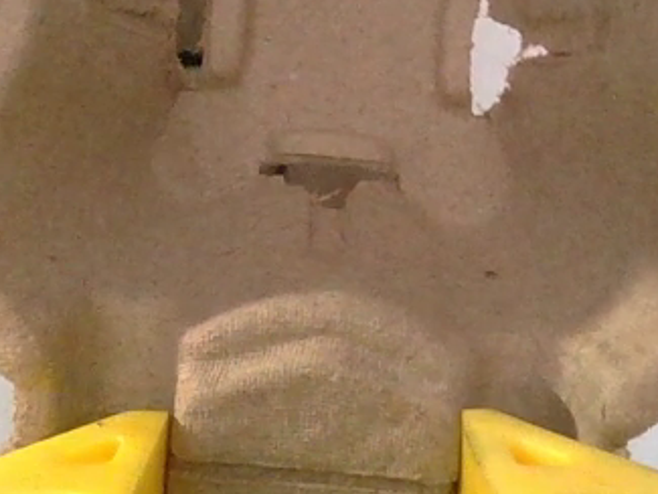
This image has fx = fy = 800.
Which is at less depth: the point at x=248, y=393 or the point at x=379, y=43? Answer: The point at x=248, y=393.
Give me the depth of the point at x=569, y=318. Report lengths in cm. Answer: 9.8 cm.
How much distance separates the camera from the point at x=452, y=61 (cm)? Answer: 12.0 cm.
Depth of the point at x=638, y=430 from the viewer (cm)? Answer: 9.3 cm.
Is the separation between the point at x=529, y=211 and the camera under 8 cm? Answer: No.
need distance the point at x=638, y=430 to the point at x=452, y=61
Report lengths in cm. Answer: 5.8 cm.
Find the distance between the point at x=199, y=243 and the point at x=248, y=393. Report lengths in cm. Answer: 2.5 cm.
